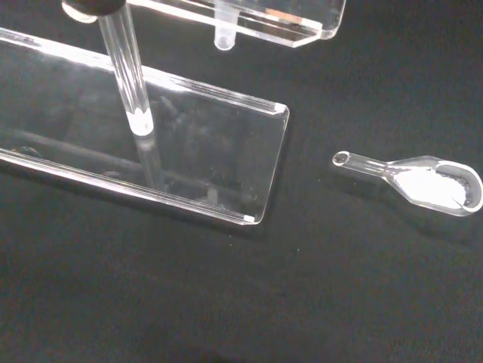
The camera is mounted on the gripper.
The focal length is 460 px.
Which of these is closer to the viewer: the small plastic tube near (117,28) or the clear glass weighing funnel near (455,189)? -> the small plastic tube
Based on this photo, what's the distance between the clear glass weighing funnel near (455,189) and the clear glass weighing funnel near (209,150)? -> ~17.8 centimeters
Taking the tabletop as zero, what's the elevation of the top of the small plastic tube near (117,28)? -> ~11.9 centimeters
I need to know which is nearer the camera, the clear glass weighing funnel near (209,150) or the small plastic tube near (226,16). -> the small plastic tube
